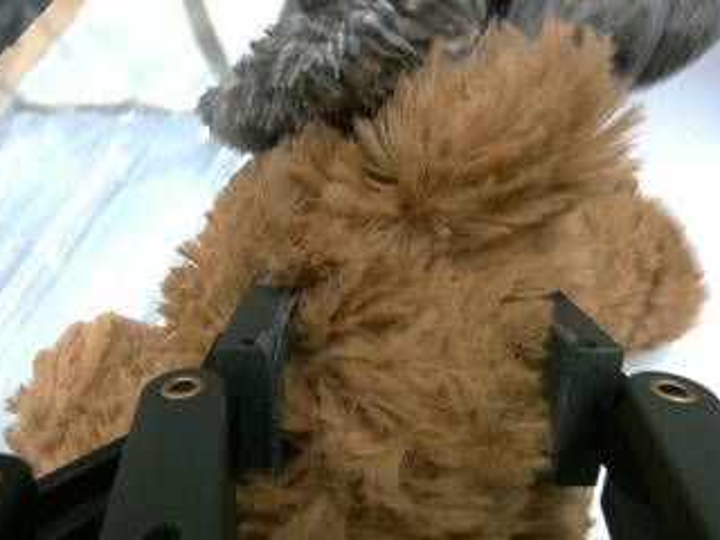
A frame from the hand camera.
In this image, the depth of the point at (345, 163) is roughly 94 mm.
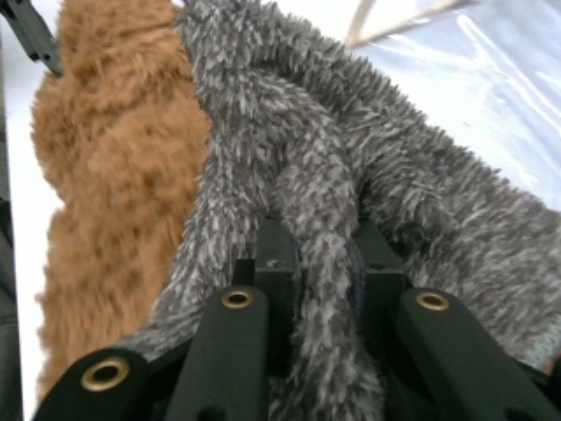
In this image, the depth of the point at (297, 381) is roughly 73 mm.
